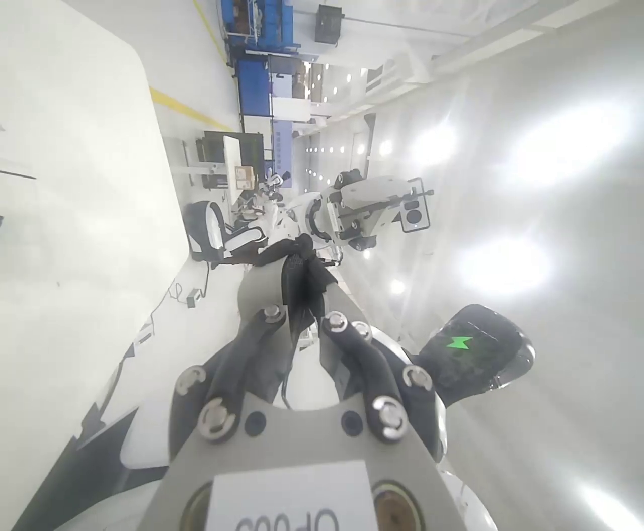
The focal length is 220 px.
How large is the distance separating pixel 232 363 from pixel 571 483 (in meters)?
5.421

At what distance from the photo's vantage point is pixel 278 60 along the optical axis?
17.139 ft

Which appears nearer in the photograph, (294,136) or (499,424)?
(499,424)

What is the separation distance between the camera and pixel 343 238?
24.4cm

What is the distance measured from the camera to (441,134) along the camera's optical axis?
180.10 inches

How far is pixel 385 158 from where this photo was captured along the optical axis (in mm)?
5916

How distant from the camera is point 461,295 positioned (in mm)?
4187

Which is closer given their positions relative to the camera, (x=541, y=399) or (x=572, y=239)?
(x=572, y=239)

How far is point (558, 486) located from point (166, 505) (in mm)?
5534

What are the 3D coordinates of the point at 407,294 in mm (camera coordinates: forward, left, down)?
(5297, -2306, 739)

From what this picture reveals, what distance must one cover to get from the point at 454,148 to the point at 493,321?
16.546 feet

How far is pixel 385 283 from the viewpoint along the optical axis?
233.60 inches

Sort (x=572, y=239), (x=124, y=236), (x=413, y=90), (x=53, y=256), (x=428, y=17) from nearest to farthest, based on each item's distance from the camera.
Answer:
(x=53, y=256) < (x=124, y=236) < (x=572, y=239) < (x=428, y=17) < (x=413, y=90)

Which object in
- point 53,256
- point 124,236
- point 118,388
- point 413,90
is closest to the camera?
point 53,256

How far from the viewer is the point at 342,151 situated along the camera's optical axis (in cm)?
738.4

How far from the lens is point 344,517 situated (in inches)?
1.71

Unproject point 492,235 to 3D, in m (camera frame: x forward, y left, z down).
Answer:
(3.743, -3.044, -0.468)

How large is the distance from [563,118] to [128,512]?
16.820ft

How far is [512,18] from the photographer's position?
3373 mm

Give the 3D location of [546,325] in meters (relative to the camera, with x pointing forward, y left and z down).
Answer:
(3.173, -3.349, 0.875)

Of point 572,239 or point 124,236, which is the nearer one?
point 124,236

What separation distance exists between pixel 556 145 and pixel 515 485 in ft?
16.824

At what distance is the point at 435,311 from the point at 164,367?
471.1 centimetres
